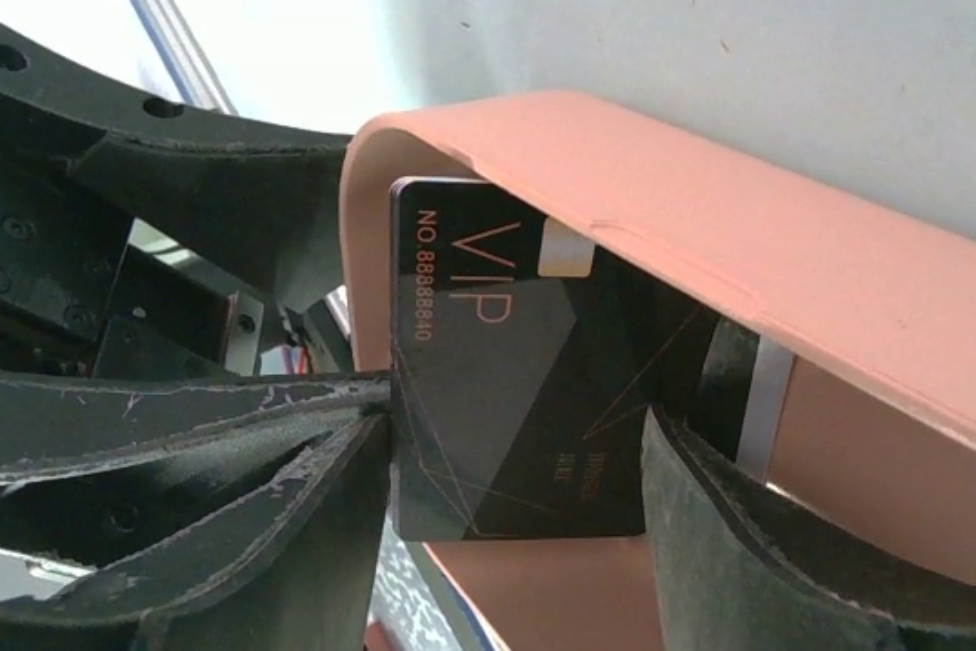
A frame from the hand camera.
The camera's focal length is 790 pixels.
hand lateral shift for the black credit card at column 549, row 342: right: 0.7 cm
